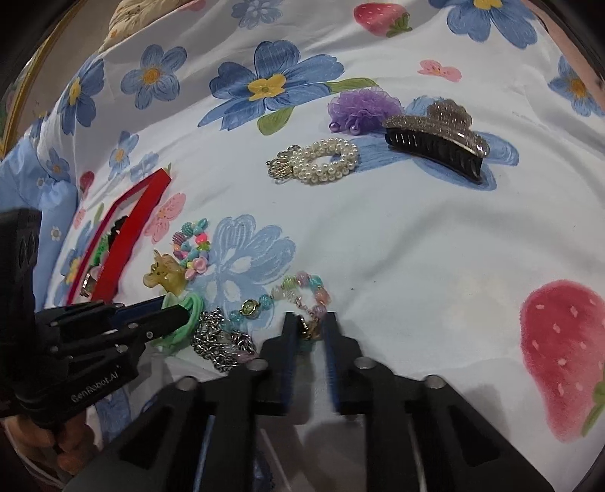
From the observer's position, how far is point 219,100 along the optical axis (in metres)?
0.367

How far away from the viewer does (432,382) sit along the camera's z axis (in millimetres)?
62

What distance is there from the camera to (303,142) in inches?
8.81

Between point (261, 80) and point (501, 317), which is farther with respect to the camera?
point (261, 80)

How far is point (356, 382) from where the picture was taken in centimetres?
7.1

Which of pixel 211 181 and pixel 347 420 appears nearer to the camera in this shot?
pixel 347 420

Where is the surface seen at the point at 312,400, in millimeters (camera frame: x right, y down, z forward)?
(2, 68, 98)

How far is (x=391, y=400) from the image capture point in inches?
2.22

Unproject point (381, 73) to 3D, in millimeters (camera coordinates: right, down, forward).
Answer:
(118, -295, 269)

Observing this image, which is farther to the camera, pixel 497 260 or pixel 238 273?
pixel 238 273

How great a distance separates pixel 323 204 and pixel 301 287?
0.064 meters

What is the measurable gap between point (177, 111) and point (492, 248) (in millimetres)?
590

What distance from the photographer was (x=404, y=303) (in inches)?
4.40

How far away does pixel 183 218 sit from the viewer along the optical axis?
226 millimetres

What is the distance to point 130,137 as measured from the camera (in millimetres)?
407

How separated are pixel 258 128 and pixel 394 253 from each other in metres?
0.248

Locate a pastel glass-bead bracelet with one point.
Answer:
[303, 288]

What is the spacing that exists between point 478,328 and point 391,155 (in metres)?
0.142
